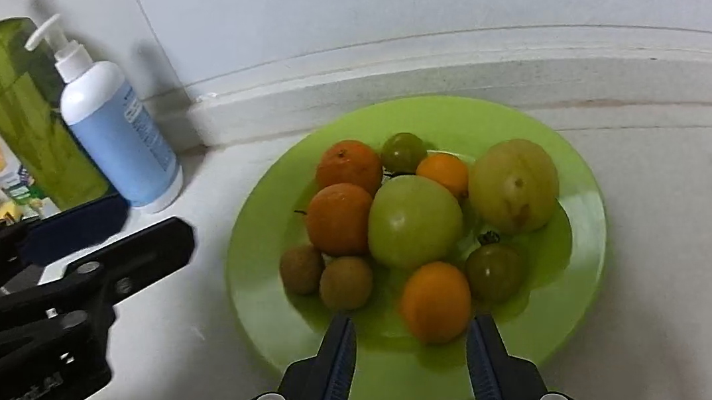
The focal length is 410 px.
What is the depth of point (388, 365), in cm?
18.0
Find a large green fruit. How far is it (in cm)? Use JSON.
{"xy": [513, 187], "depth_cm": 19.1}
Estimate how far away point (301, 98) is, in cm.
30.6
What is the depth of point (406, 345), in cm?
19.1
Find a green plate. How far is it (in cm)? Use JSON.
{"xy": [403, 375], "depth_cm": 17.5}
